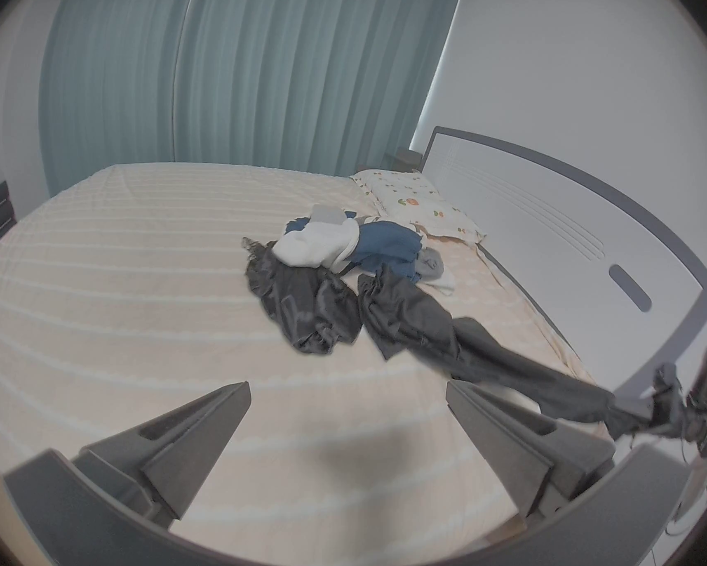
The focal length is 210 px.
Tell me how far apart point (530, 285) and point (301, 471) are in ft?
2.590

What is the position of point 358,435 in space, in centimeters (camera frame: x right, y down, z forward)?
(0.7, 19.2, 23.5)

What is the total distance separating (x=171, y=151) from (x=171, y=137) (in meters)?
0.097

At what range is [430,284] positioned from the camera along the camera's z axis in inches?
20.51

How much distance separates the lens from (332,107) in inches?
45.84

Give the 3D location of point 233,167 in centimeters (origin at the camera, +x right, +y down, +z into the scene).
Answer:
(-63.1, -61.2, 94.8)

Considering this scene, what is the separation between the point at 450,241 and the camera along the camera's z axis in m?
0.804

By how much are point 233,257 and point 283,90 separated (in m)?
1.316

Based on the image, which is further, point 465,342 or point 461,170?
point 461,170

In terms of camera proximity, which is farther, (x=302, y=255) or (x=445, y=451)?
(x=302, y=255)

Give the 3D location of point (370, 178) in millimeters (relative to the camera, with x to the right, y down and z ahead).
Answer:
(91, -533, 1024)

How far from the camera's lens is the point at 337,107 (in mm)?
1170

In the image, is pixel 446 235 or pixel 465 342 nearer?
pixel 465 342

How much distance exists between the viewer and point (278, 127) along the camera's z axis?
3.852ft

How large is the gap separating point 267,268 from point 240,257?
11.8 centimetres

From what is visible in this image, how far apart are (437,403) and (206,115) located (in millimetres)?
1823

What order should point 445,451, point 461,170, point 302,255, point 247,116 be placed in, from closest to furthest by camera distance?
point 445,451 → point 302,255 → point 461,170 → point 247,116

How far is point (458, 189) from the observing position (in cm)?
92.6

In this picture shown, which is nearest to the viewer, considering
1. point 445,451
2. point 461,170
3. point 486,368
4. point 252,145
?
point 445,451

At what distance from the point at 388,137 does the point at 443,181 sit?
69.8cm

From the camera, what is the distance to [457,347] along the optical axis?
0.331 meters

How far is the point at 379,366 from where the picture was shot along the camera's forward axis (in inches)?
12.74

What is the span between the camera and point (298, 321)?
1.027ft
